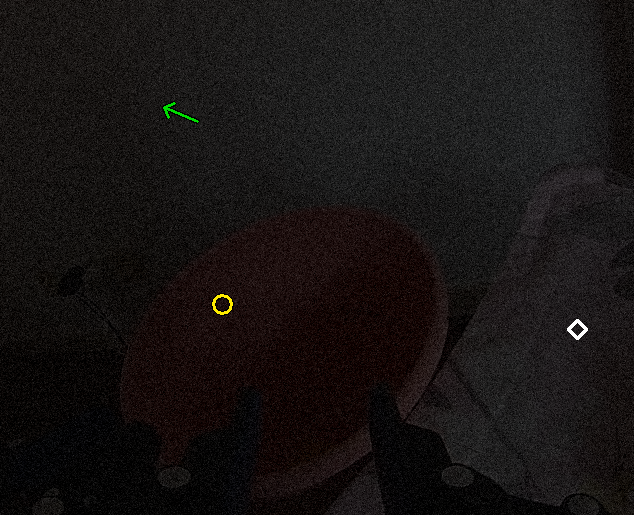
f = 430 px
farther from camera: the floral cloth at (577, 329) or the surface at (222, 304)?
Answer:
The surface at (222, 304)
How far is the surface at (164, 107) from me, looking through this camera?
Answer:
66.1 cm
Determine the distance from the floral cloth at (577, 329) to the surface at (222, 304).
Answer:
27.4 cm
